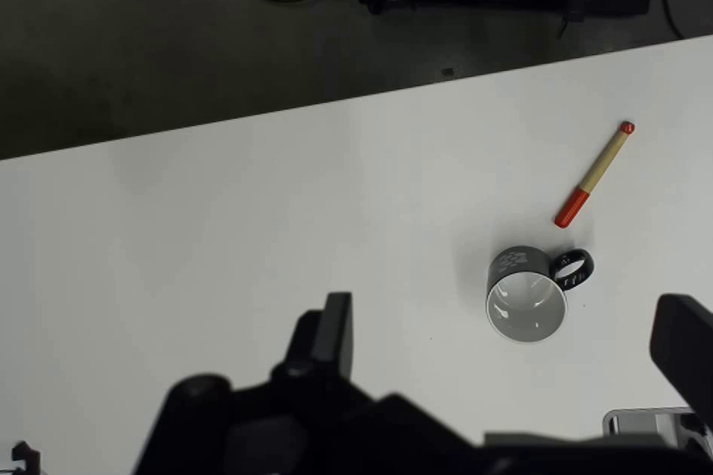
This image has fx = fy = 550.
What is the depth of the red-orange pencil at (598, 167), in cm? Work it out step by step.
Physical size ~ 13.8 cm
Opposite edges: (558, 226), (630, 122)
Size in the image = sqrt((630 - 558)**2 + (226 - 122)**2) = 126 px
Distance = focal length * physical size / size in the image = 550 * 13.8 / 126 = 60.2 cm
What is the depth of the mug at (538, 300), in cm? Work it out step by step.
Physical size ~ 10.9 cm
Opposite edges: (536, 341), (541, 251)
Size in the image = sqrt((541 - 536)**2 + (341 - 251)**2) = 90 px
Distance = focal length * physical size / size in the image = 550 * 10.9 / 90 = 66.6 cm
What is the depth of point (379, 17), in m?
1.44
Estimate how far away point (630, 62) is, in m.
0.60
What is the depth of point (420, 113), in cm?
66.5
